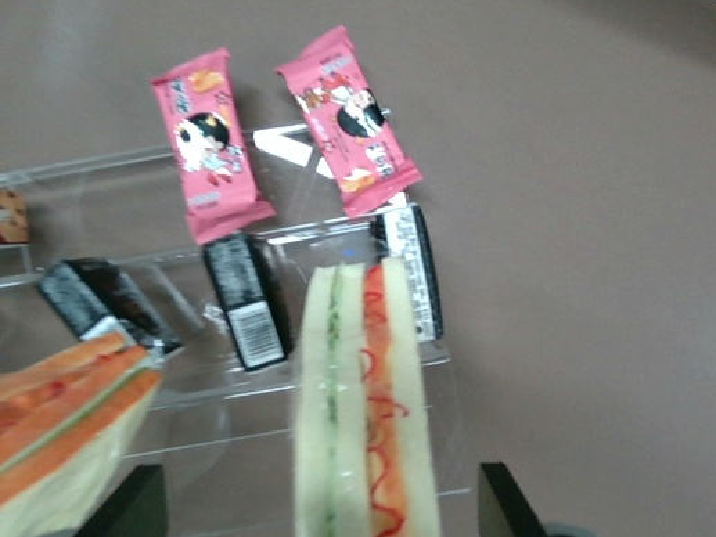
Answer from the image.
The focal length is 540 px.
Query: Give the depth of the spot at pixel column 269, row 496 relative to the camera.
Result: Seen from the camera, the spot at pixel column 269, row 496 lies at a depth of 43 cm.
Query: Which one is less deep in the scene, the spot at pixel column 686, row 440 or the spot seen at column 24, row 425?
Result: Of the spot seen at column 24, row 425 and the spot at pixel column 686, row 440, the one nearer the lens is the spot seen at column 24, row 425.
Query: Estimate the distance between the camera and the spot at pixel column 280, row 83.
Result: In camera coordinates, the spot at pixel column 280, row 83 has a depth of 43 cm.
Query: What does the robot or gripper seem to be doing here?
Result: Picking up or placing food items
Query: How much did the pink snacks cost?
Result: I can't tell their price from the photo.
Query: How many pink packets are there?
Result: Two
